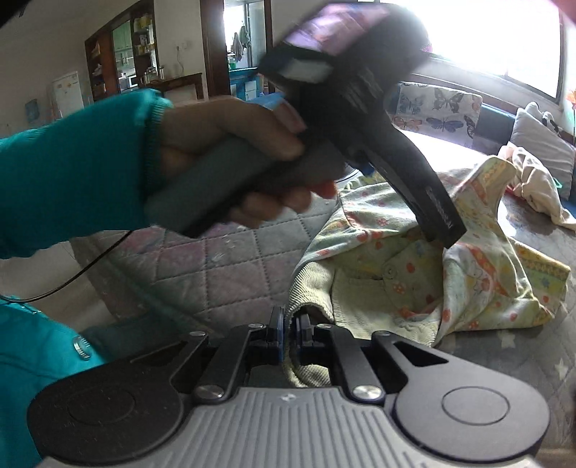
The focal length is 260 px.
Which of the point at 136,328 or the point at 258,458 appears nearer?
the point at 258,458

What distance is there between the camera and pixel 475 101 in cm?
130.2

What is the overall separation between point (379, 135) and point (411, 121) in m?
1.88

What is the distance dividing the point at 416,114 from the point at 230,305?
191.2 cm

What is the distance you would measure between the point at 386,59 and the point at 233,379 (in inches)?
5.62

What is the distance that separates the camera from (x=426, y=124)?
5.015 ft

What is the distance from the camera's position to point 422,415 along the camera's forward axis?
44mm

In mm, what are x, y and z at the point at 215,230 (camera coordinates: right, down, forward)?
(-87, -22, 319)

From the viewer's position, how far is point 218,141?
0.15 metres

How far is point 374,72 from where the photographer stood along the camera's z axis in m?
0.10

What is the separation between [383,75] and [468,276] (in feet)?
0.58

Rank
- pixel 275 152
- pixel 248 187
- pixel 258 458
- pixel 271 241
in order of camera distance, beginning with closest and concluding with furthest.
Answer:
pixel 258 458 < pixel 275 152 < pixel 248 187 < pixel 271 241

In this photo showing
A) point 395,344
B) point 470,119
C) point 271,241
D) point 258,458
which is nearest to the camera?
point 258,458

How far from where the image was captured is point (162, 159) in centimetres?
14.9

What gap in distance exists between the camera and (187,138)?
14.5 centimetres

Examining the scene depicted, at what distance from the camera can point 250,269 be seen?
0.886 ft

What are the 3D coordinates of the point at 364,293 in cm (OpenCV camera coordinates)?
(6.1, 3.5, 20.2)

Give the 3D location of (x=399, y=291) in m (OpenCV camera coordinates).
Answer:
(0.100, 0.038, 0.220)

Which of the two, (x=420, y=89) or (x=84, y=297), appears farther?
(x=420, y=89)

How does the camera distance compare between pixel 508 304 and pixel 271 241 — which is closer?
pixel 508 304

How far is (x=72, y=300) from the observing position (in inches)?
43.76

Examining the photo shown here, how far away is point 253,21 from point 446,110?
3.68 meters

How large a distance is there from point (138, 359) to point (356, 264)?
0.20 m
